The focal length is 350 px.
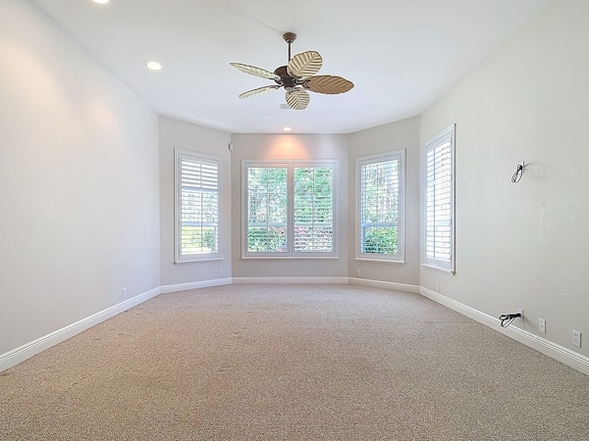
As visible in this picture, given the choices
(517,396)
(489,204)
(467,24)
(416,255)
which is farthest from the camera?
(416,255)

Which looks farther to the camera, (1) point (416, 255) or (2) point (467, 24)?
(1) point (416, 255)

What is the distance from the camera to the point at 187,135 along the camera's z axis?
621 centimetres

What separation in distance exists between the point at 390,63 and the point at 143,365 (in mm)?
3939

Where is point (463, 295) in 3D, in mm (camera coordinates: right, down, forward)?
(2159, 960, 4464)

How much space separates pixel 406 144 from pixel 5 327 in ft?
19.1

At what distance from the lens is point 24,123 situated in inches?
112

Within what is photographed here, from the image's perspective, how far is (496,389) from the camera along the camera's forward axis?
236cm

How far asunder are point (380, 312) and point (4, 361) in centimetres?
387

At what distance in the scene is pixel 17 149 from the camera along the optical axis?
278 cm

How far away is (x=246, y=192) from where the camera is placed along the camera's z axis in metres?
6.87

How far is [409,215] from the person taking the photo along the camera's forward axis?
19.7 ft

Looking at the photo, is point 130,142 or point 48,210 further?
point 130,142

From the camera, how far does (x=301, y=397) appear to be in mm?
2241

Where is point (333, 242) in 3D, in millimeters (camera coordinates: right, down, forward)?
(762, 439, 6893)

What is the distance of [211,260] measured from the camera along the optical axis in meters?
6.49

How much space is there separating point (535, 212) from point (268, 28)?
9.84ft

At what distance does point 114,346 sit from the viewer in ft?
10.5

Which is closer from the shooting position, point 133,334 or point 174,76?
point 133,334

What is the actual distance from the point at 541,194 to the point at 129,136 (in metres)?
4.86

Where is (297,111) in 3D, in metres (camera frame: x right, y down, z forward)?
(0.05, -1.77, 5.66)

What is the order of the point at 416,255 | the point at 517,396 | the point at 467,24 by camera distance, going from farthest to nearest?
the point at 416,255, the point at 467,24, the point at 517,396

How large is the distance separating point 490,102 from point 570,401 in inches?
118
